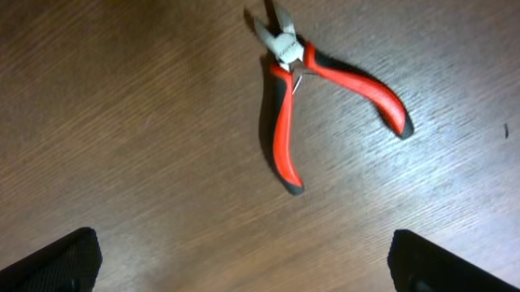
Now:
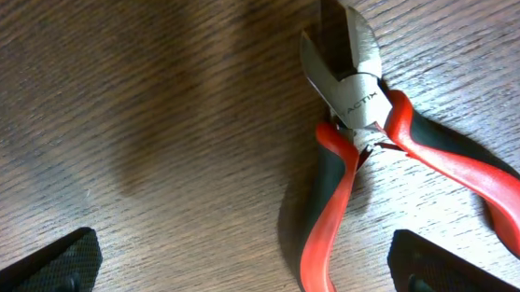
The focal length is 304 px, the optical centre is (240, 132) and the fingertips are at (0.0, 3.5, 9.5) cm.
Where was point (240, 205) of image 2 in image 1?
[235, 123]
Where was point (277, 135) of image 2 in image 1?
[251, 75]
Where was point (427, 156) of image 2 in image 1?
[328, 74]
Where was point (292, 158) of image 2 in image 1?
[261, 87]
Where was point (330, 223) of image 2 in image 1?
[285, 118]
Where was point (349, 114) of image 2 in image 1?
[283, 55]
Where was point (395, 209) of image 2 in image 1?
[327, 118]
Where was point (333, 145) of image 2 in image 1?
[278, 72]
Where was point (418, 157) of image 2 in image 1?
[325, 75]
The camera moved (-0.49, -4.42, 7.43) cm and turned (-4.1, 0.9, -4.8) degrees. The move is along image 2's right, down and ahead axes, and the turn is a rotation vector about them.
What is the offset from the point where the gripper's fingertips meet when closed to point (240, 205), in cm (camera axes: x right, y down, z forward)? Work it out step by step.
Same point in image 1: (235, 123)
Lens distortion: small
With the camera's turn undone = (235, 123) rotated by (4.1, -0.9, 4.8) degrees = (232, 101)
Parallax in y = 101 - 205 = -104 px
Pixels from centre = 101 - 132 = -31 px
Depth = (focal length × move down - pixels from centre × move ahead) / parallax = (304 × (-4.42) - (-31) × 7.43) / (-104) = (-1343.68 - (-230.33)) / (-104) = -1113.35 / (-104) = 10.7 cm
Right of the camera = (x - centre x) × depth / focal length = (240 - 240) × 10.7 / 304 = 0.0 cm
Down from the camera = (y - centre y) × depth / focal length = (205 - 132) × 10.7 / 304 = 2.6 cm
Offset = (right, down, depth) - fingertips = (0.0, 2.6, 10.7) - (0.0, 3.5, 9.5) = (0.0, -0.9, 1.2) cm
Between the fingers? maybe
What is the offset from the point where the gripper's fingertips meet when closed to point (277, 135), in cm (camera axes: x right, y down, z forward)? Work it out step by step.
Same point in image 1: (251, 75)
Lens distortion: small
With the camera's turn undone = (251, 75) rotated by (4.1, -0.9, 4.8) degrees = (252, 53)
Parallax in y = 53 - 135 = -82 px
Pixels from centre = 53 - 132 = -79 px
Depth = (focal length × move down - pixels from centre × move ahead) / parallax = (304 × (-4.42) - (-79) × 7.43) / (-82) = (-1343.68 - (-586.97)) / (-82) = -756.71 / (-82) = 9.2 cm
Right of the camera = (x - centre x) × depth / focal length = (277 - 240) × 9.2 / 304 = 1.1 cm
Down from the camera = (y - centre y) × depth / focal length = (135 - 132) × 9.2 / 304 = 0.1 cm
Offset = (right, down, depth) - fingertips = (1.1, 0.1, 9.2) - (0.0, 3.5, 9.5) = (1.1, -3.4, -0.3) cm
Between the fingers? no
